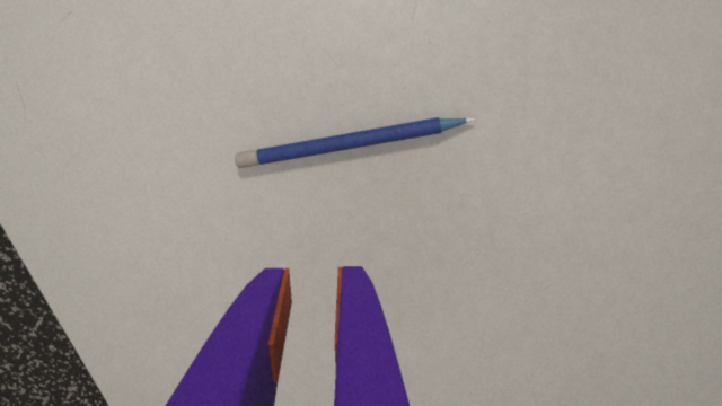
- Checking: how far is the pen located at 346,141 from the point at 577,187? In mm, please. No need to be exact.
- 128 mm
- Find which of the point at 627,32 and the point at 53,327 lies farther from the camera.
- the point at 53,327
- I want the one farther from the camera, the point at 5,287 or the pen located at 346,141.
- the point at 5,287
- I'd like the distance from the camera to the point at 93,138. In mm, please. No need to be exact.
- 290 mm
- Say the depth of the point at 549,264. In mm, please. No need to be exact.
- 313 mm
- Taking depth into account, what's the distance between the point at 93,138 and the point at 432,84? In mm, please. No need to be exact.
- 184 mm
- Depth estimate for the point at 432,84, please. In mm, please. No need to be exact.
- 271 mm
